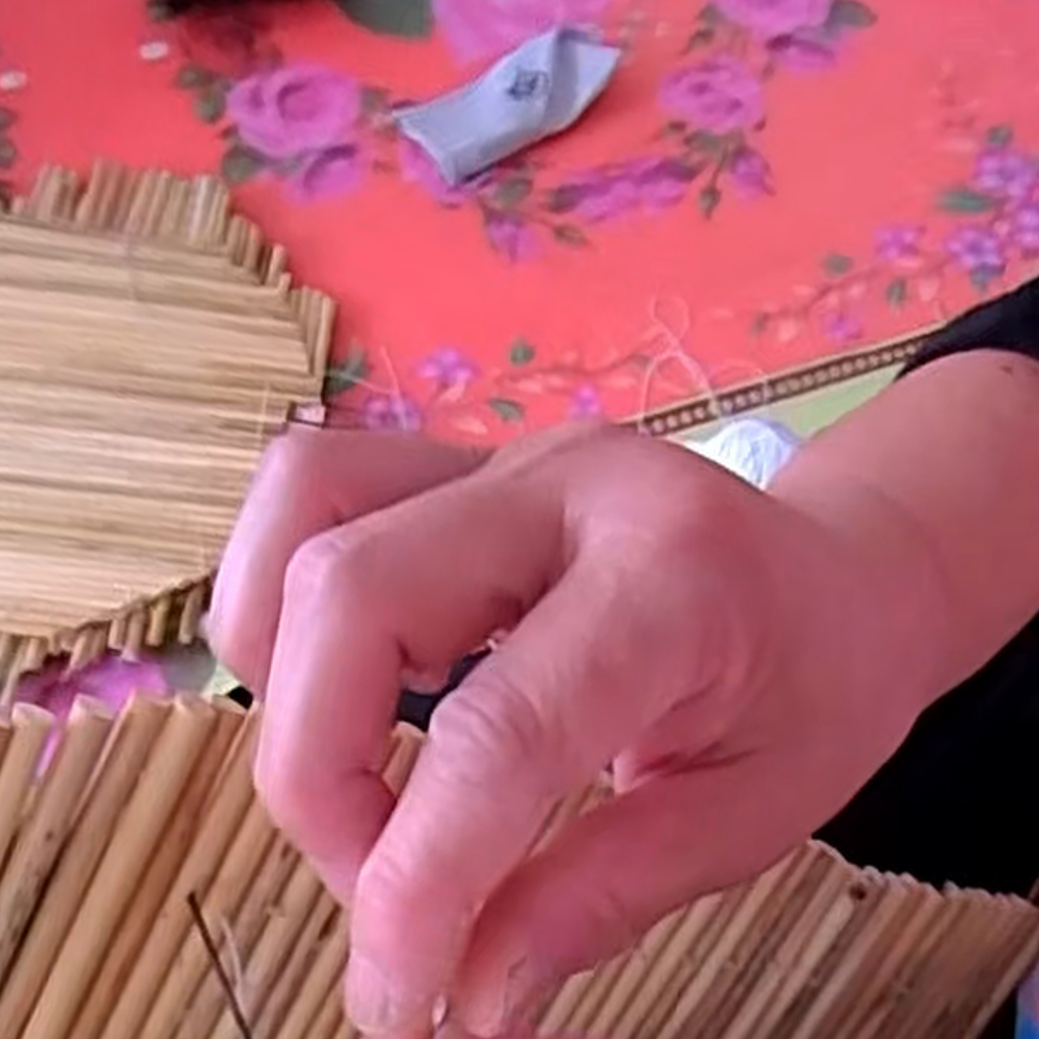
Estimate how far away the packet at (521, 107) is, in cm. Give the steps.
Edges: (421, 155), (615, 46)
True span ≈ 17.4 cm
Apparent span = √((615 − 421)² + (155 − 46)²) = 223 px
Focal length ≈ 1290 px
Depth = focal length × true span ÷ apparent span = 1290 × 17.4 ÷ 223 = 100.7 cm
